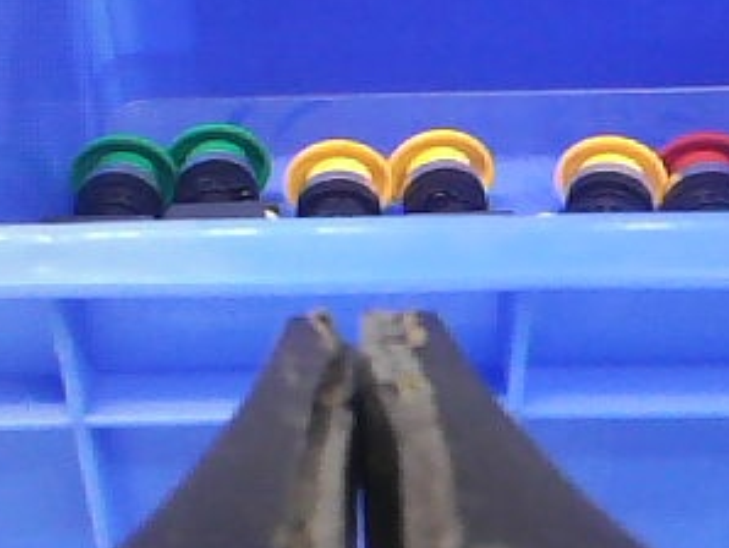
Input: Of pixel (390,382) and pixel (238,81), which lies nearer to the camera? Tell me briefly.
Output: Pixel (390,382), I think.
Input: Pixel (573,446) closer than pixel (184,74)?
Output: yes
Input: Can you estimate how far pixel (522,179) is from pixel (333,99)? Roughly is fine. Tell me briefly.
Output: Roughly 94 mm in a straight line.
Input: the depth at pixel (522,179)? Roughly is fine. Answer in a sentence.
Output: I'd estimate 453 mm.
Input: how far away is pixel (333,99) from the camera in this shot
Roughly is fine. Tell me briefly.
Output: Close to 499 mm.
